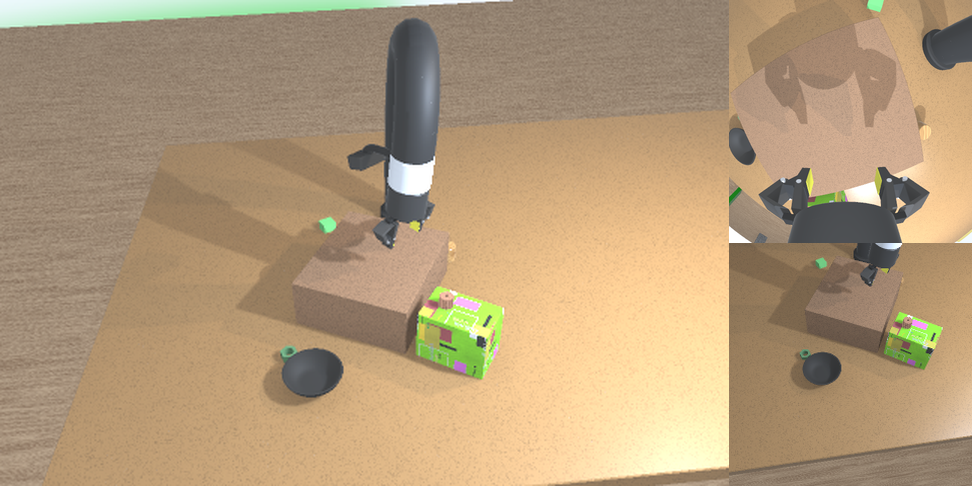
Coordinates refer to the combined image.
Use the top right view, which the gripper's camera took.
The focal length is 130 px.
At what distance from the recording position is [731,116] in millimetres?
247

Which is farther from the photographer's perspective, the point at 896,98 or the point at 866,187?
the point at 866,187

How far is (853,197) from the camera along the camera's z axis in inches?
11.81

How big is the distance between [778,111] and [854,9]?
0.780ft

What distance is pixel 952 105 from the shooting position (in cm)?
24.7

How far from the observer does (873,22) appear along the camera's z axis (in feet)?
0.421

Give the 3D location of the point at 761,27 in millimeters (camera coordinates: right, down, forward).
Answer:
(-199, -215, 199)

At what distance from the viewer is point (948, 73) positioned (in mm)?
230

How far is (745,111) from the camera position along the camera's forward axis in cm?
15.2

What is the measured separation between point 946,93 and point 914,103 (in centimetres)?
9.3

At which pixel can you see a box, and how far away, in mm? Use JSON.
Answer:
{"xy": [832, 110], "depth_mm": 154}

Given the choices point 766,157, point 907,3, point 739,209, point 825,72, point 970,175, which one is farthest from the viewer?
point 739,209

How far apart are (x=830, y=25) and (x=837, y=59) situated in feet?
0.438

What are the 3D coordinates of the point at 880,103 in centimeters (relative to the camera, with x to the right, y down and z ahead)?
(3.5, -2.0, 15.3)

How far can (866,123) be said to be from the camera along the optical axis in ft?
0.518

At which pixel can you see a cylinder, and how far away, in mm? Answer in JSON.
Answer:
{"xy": [924, 130], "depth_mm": 225}

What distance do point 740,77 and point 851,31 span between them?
274 mm

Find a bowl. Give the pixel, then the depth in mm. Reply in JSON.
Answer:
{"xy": [741, 146], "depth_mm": 262}

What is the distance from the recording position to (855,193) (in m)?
0.297

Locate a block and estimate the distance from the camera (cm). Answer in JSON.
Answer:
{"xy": [875, 5], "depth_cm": 18.1}

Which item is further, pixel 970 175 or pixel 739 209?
pixel 739 209
